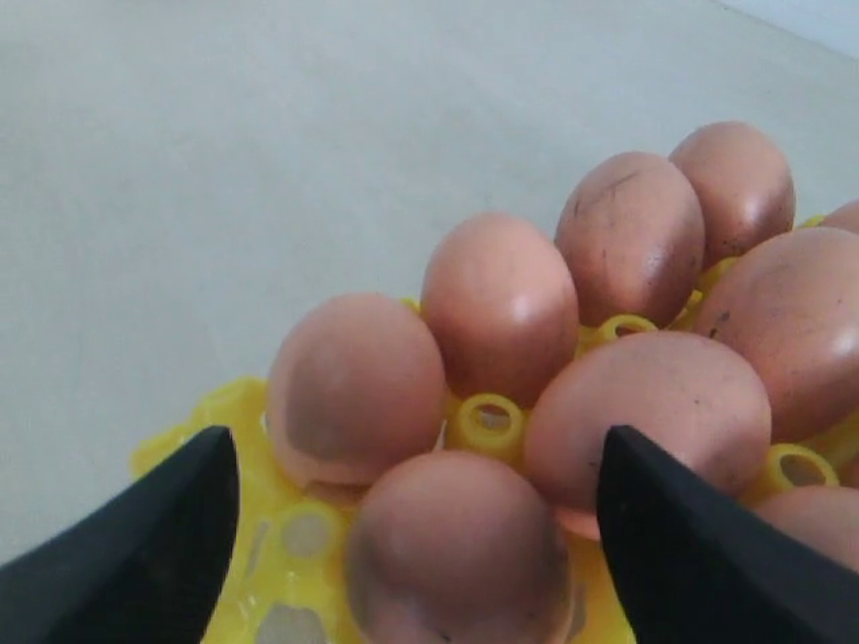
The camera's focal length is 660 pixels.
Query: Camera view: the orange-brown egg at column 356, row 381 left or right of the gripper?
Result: left
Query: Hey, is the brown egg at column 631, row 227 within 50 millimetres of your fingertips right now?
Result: no
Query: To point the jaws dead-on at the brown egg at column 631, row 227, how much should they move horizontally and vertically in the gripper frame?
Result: right: 5.8 centimetres, then up: 2.5 centimetres
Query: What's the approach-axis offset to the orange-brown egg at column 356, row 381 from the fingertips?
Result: 2.5 centimetres
